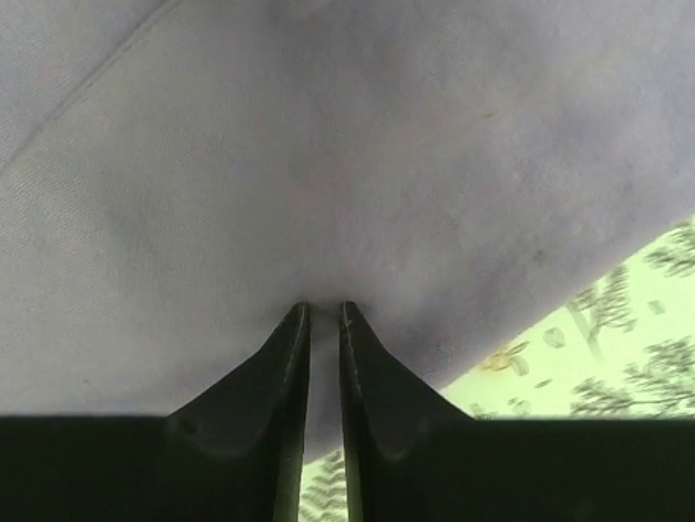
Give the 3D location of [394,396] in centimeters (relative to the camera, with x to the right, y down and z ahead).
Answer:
(0.7, 2.0, 8.9)

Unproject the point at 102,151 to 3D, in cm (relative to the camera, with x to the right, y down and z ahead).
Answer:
(-5.5, -2.5, 13.1)

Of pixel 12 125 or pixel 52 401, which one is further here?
pixel 52 401

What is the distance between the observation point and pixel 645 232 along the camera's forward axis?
146 millimetres

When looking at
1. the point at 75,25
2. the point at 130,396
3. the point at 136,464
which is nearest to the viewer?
the point at 136,464

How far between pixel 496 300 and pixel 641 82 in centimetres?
5.9

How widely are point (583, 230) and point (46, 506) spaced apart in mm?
135

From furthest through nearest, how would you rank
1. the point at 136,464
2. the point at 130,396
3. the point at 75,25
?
the point at 130,396
the point at 75,25
the point at 136,464

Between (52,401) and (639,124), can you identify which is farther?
(52,401)

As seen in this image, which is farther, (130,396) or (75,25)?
(130,396)

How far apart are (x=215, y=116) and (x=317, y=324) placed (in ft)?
0.19

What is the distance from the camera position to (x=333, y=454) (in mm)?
174

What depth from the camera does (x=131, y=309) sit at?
147 millimetres

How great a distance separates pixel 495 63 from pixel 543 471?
10.8cm

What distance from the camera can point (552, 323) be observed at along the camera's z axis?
0.519ft

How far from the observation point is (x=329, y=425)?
16.8 cm

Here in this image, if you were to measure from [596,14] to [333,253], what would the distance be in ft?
0.25

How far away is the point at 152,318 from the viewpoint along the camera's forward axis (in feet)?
0.49

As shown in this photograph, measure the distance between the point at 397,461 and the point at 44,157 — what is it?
120 millimetres

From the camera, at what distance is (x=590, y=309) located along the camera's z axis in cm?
15.7

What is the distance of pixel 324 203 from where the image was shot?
5.45 inches

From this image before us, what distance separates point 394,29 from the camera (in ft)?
0.40

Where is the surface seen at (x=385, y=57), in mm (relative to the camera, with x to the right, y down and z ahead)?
(8, -43, 124)
